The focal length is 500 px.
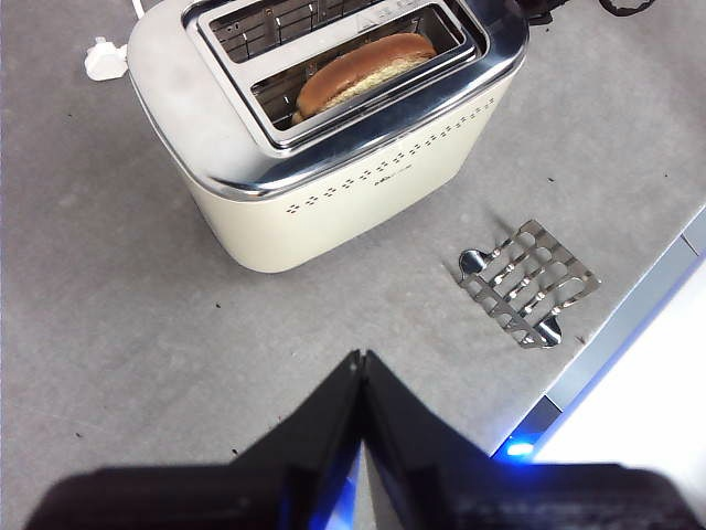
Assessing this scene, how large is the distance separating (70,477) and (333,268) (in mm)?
267

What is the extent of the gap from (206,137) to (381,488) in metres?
0.240

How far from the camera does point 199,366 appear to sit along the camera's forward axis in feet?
1.391

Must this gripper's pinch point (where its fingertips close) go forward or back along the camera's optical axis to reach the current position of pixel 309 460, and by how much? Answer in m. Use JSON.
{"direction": "back", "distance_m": 0.054}

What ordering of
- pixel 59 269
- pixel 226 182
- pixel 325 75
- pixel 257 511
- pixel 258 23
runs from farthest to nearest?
pixel 59 269 → pixel 258 23 → pixel 325 75 → pixel 226 182 → pixel 257 511

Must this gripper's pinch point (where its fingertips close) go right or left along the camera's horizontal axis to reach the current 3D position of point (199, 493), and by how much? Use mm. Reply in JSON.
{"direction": "left", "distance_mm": 17}

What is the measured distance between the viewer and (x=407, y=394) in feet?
0.336

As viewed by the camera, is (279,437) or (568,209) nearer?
(279,437)

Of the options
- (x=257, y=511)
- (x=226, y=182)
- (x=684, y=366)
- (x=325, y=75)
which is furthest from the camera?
(x=684, y=366)

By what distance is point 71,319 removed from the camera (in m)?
0.425

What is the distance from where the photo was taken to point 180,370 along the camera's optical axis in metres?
0.421

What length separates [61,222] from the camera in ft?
1.473

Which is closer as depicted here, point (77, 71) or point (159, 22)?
point (159, 22)

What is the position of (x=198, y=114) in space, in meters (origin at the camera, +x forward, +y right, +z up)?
(0.289, -0.094, 0.087)

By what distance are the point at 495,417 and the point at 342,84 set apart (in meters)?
0.305

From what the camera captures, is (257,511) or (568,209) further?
(568,209)

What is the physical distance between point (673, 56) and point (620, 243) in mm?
251

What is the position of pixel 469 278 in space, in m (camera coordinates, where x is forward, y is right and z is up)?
(0.460, 0.099, -0.012)

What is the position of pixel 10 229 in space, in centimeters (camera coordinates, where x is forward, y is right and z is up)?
(44.3, -30.9, 3.2)

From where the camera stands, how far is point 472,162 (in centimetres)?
51.0

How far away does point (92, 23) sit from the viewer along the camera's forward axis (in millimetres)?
512

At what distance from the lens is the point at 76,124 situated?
1.570 ft

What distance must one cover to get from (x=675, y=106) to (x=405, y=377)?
16.79 inches

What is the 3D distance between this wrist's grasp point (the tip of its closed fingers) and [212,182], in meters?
0.186

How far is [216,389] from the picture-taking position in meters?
0.420

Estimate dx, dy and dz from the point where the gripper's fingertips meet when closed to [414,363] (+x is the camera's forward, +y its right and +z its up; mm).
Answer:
(311, 47, -60)

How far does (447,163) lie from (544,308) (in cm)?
16.6
